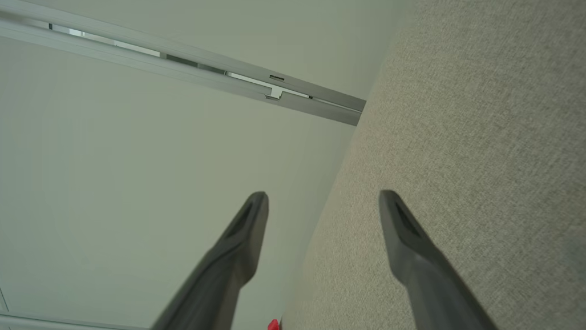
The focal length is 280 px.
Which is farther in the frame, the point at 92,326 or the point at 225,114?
the point at 92,326

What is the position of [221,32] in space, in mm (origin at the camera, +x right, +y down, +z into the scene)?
(-147, -275, 605)

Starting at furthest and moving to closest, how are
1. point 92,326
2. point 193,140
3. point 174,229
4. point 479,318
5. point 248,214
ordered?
point 92,326 → point 174,229 → point 193,140 → point 248,214 → point 479,318

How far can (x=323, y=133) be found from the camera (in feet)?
2.324

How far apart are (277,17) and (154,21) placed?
0.809 feet

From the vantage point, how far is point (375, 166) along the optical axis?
0.293 m

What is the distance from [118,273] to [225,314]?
3.191ft

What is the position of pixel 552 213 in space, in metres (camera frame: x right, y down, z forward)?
(0.120, 0.022, 0.118)

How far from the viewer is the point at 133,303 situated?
909 mm

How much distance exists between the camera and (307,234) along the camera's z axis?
0.837m

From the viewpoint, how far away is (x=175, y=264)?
2.798 ft

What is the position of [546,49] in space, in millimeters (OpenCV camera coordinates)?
(134, -62, 138)

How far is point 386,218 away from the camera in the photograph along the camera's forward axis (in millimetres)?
97

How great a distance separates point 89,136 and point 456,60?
0.755 metres

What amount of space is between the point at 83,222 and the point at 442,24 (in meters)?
0.913

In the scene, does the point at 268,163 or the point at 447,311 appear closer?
the point at 447,311

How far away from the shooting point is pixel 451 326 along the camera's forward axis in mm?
58

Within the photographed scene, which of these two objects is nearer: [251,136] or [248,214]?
[248,214]

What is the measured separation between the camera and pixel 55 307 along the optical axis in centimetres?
89.8

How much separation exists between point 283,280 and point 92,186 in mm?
600

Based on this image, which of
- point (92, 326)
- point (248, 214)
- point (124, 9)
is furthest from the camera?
point (92, 326)

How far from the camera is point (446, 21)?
0.758 feet

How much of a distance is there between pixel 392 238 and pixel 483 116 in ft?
0.430
